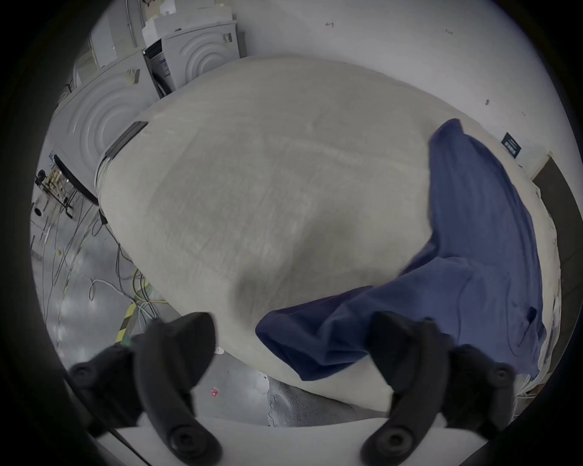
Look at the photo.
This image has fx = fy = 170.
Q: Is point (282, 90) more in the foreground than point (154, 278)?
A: no
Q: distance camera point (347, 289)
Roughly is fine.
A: approx. 0.13 m
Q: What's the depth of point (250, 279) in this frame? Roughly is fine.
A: approx. 0.14 m
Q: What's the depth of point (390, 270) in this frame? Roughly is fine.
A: approx. 0.14 m
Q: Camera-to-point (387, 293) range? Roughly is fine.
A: approx. 0.11 m
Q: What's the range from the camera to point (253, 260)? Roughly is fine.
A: approx. 0.15 m
